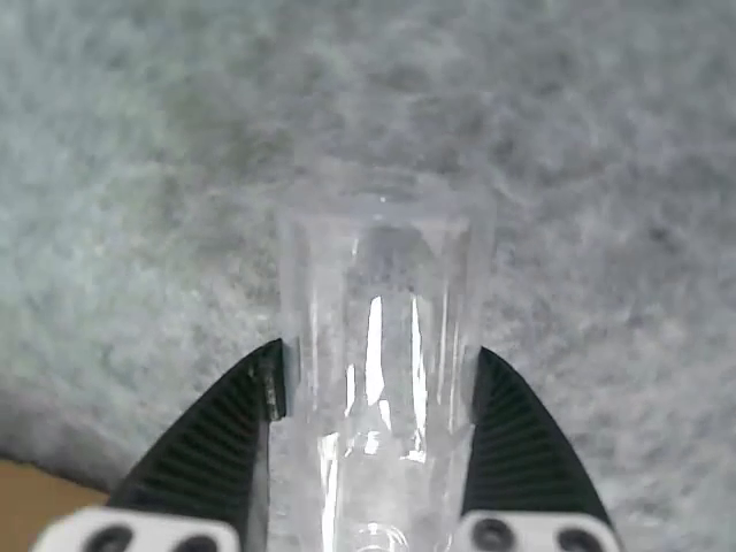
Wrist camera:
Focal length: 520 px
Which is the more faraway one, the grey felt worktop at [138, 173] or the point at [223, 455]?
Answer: The grey felt worktop at [138, 173]
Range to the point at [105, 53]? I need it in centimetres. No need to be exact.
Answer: 12cm
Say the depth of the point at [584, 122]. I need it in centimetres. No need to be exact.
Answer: 11cm
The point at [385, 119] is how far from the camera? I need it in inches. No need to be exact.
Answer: 5in
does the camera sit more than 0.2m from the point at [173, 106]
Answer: No
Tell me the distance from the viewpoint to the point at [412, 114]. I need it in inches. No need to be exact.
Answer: 5in
